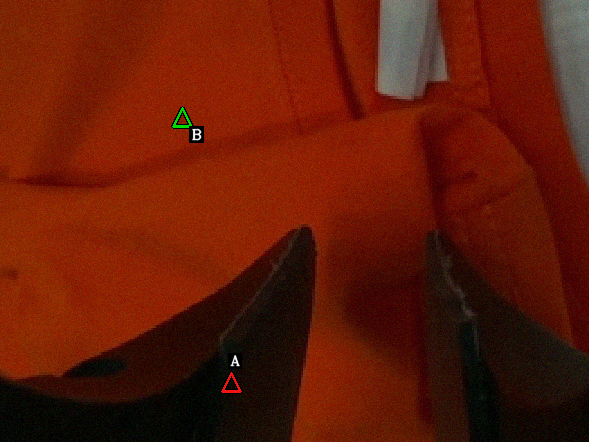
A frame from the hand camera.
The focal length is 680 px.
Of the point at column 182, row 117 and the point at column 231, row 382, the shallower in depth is the point at column 231, row 382.
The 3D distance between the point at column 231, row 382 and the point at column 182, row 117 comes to 14.6cm.
